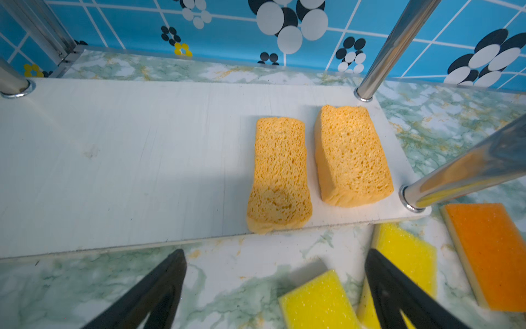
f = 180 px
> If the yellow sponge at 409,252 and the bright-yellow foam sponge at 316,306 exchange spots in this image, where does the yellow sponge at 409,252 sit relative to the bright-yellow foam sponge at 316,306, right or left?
left
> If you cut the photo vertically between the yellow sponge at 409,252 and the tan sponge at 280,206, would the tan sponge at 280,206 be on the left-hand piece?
yes
